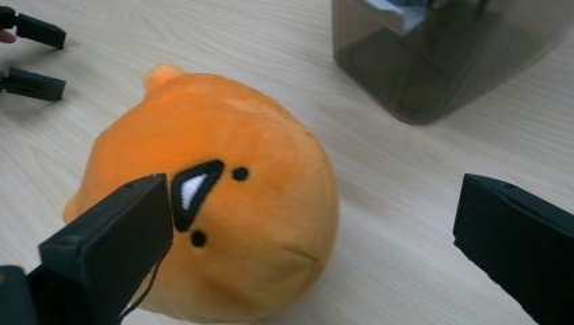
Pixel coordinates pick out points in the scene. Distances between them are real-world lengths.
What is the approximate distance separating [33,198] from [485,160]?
358 mm

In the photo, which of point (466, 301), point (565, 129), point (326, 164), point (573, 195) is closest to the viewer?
point (326, 164)

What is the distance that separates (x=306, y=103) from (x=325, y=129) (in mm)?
34

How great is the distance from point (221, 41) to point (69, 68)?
0.168 metres

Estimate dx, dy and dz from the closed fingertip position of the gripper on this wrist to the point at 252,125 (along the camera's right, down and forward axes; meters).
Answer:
(-0.023, -0.022, 0.010)

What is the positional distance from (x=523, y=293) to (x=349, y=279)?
127 millimetres

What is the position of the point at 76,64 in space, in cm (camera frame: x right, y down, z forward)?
(-23.2, -10.8, 32.2)

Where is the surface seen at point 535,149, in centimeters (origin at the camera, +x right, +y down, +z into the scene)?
(19.6, -1.0, 23.0)

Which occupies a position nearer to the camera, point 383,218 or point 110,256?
point 110,256

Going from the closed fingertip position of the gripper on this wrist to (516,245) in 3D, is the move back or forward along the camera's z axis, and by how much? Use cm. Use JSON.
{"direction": "back", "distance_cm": 4.4}

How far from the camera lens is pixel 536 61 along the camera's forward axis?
28.1cm

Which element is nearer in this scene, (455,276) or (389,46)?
(455,276)

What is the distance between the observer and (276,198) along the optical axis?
0.356ft

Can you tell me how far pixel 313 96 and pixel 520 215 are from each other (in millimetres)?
221

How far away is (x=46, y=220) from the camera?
22.2 centimetres

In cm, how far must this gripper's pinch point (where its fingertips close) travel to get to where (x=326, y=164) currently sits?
2.4

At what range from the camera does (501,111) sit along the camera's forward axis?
0.252 metres

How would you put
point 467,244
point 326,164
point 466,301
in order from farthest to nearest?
point 466,301
point 326,164
point 467,244

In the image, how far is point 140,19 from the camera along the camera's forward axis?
36.1 centimetres

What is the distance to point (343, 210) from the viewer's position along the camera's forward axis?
212 mm

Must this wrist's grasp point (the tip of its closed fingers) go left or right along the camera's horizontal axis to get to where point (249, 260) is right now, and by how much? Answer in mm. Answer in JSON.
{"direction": "left", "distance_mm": 22}

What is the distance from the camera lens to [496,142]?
9.25 inches

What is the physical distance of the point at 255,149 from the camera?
0.376 ft

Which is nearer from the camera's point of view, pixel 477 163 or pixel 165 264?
pixel 165 264

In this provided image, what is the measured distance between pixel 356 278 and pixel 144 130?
0.150m

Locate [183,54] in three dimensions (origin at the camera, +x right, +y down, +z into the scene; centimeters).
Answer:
(-11.2, -11.7, 31.9)

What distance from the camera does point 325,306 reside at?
17.9 centimetres
